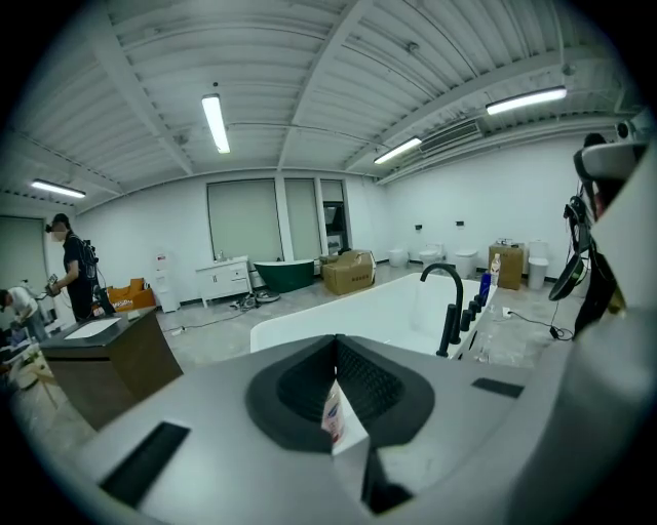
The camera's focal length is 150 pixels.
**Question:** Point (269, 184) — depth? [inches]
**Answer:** 126.3in

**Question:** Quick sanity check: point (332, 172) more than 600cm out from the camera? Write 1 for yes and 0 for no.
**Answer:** 0

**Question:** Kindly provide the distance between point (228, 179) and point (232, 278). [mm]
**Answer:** 2111mm

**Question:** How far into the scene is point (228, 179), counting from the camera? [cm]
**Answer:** 274.3cm

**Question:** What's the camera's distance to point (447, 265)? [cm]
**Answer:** 50.8cm

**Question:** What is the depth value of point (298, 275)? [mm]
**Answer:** 3021mm

